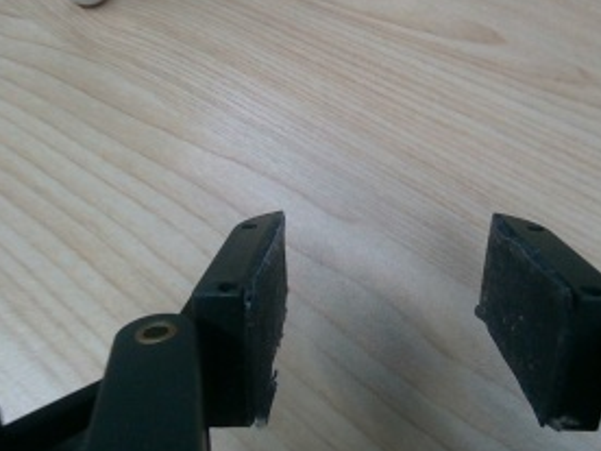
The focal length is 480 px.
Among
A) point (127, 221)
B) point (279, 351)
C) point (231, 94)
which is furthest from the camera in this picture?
point (231, 94)

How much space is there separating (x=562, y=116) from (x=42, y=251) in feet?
0.548

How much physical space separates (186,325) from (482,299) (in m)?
0.077

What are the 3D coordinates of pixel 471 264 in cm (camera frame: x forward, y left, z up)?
(13.0, -4.8, -1.1)

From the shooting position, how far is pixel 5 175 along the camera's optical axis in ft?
0.509

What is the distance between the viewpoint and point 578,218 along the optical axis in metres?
0.133

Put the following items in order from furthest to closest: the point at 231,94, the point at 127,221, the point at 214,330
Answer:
the point at 231,94 > the point at 127,221 > the point at 214,330

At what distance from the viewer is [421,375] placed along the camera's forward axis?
0.116m

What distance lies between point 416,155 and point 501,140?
2.9 cm

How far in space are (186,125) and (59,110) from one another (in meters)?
0.045

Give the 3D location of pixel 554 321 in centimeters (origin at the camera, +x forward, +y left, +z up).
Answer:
(7.0, -3.9, -1.5)

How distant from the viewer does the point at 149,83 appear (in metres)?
0.170

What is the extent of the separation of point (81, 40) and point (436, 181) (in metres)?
0.141

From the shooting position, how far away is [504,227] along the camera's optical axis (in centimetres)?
9.0

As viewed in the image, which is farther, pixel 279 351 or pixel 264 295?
pixel 279 351

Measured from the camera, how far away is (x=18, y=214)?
0.148 metres

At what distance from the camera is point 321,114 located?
158mm

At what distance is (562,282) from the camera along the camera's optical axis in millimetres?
70

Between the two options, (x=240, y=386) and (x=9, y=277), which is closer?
(x=240, y=386)

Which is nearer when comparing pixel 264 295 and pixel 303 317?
pixel 264 295

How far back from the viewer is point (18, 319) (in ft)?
0.431

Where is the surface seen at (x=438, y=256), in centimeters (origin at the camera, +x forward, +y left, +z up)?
(13.1, -3.9, -0.9)

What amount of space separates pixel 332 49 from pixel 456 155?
6.2 cm
